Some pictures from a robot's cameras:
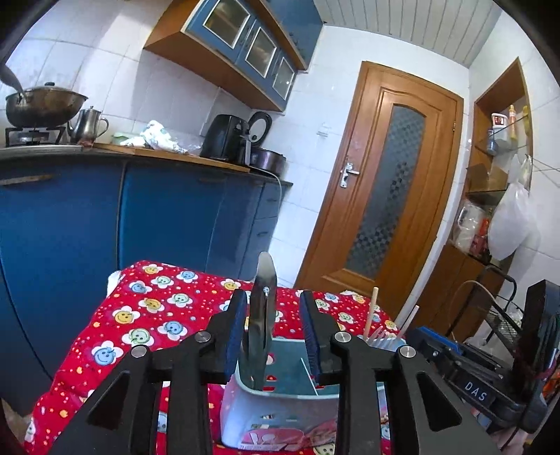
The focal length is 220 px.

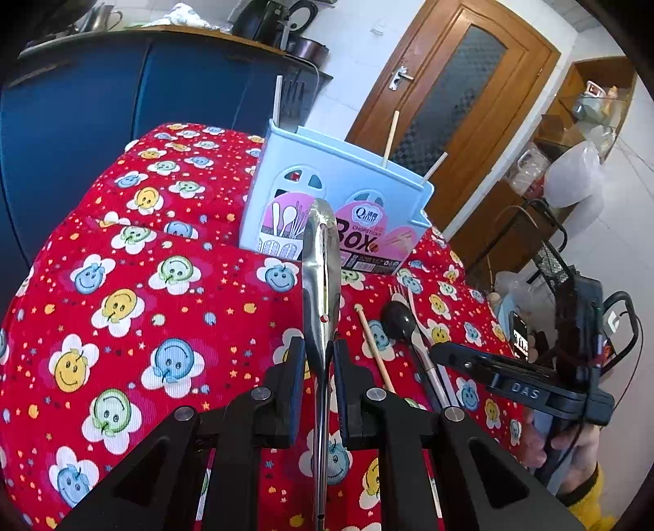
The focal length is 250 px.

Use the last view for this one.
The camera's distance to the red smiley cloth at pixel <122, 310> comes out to 131 mm.
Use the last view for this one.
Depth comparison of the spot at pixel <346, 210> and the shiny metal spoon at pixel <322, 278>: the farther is the spot at pixel <346, 210>.
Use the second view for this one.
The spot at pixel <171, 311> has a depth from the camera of 149 mm.
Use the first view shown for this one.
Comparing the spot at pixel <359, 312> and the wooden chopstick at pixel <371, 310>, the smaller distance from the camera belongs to the wooden chopstick at pixel <371, 310>.
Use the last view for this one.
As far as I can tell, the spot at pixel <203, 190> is 248 mm from the camera.
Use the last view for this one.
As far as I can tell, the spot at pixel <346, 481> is 117 mm from the camera.
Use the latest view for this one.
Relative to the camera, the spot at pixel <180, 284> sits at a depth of 166 mm.
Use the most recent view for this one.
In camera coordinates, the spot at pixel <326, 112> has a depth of 1349 mm.
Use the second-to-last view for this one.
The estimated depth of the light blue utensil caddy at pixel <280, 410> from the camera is 114 mm.
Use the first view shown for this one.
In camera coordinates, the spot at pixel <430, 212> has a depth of 1215 mm.
